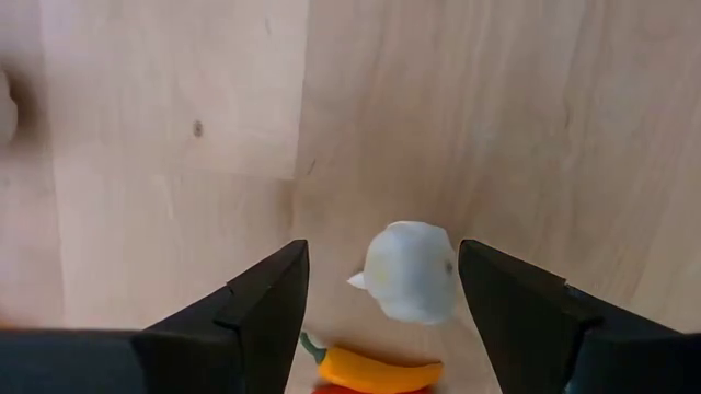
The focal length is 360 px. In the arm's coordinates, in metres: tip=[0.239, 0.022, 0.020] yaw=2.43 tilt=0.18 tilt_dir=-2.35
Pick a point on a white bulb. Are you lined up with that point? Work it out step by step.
White bulb: pixel (411, 271)
Spot straight below the gripper: (386, 262)
Gap right in the image ≈ 0.008 m
Gap up in the image ≈ -0.003 m
Image right, in the arm's axes = (cos(yaw), sin(yaw)) = (cos(2.43), sin(2.43)) = (-0.757, 0.653)
Image up, in the arm's axes = (-sin(yaw), cos(yaw)) = (-0.653, -0.757)
Move = gap right * image right + gap up * image up = 0.008 * (-0.757, 0.653) + (-0.003) * (-0.653, -0.757) = (-0.004, 0.007) m
Target = tip + move = (0.239, 0.022) + (-0.004, 0.007) = (0.235, 0.029) m
Distance to move = sqrt((-0.004)^2 + 0.007^2) = 0.008 m
Lined up (within 0.02 m)? 0.008 < 0.02, so yes
